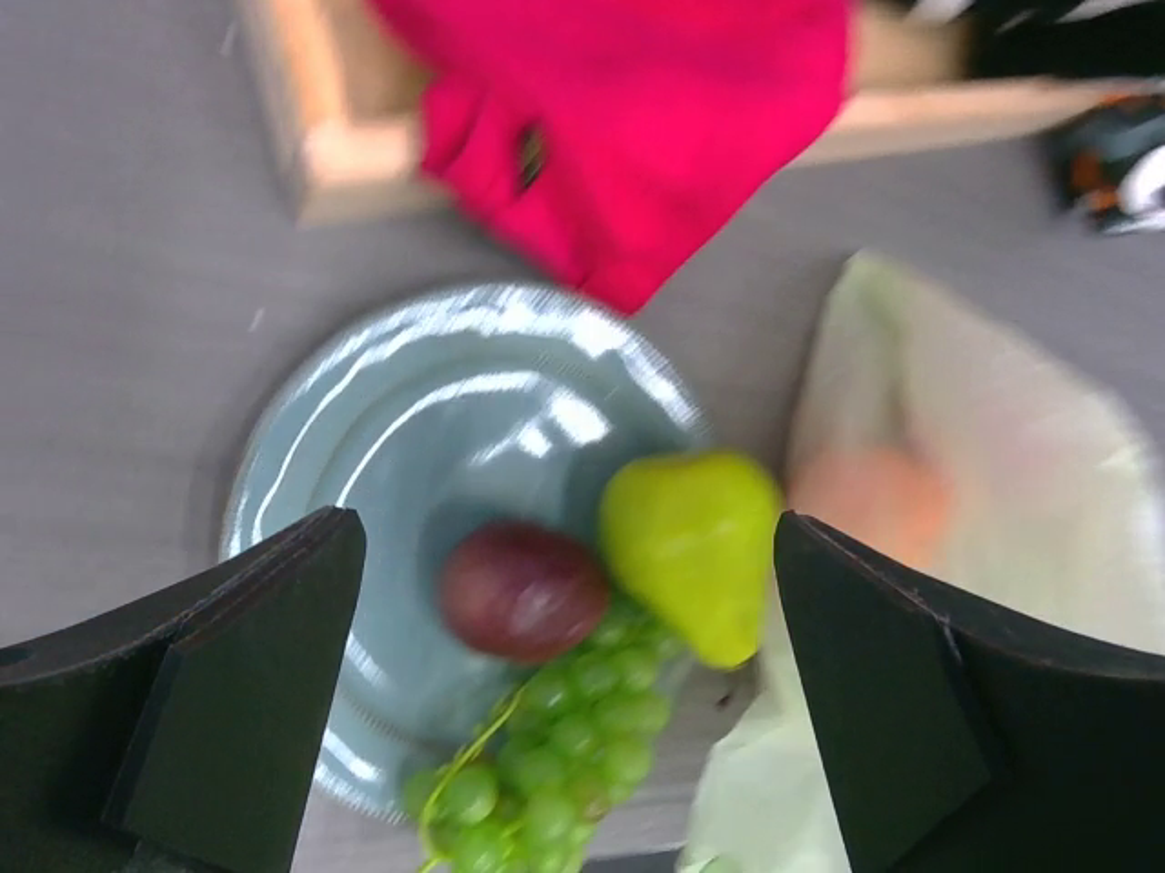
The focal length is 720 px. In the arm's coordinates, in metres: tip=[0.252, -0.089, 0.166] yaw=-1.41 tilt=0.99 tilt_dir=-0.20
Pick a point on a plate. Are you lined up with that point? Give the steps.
Plate: pixel (476, 404)
Spot straight below the gripper: (394, 495)
Gap right in the image: about 0.033 m
Gap up in the image: about 0.035 m
Image right, in the arm's axes = (cos(yaw), sin(yaw)) = (cos(-1.41), sin(-1.41)) = (0.160, -0.987)
Image up, in the arm's axes = (-sin(yaw), cos(yaw)) = (0.987, 0.160)
Move = gap right * image right + gap up * image up = 0.033 * (0.160, -0.987) + 0.035 * (0.987, 0.160) = (0.040, -0.027) m
Target = tip + move = (0.252, -0.089) + (0.040, -0.027) = (0.292, -0.116) m
Distance to move = sqrt(0.040^2 + (-0.027)^2) = 0.048 m
Lined up (within 0.02 m)? 0.048 >= 0.02, so no
